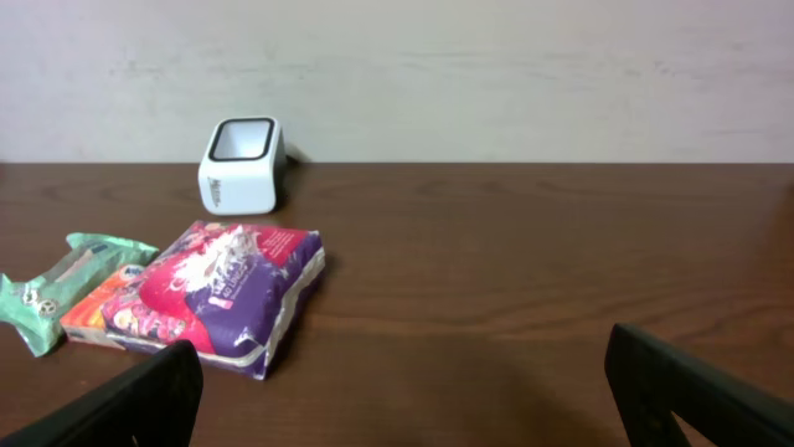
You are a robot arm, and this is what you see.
Q: If the green pack at (37, 299) were nudged toward the picture's centre line, which way would it travel, right or left?
A: right
Q: If the green pack at (37, 299) started tipping sideways toward the purple pack at (218, 293), which side of the green pack at (37, 299), right or left as the camera sees it, would need a brace?
A: right
Q: For someone standing in front of the camera and facing it, is the purple pack at (218, 293) to their right or left?
A: right
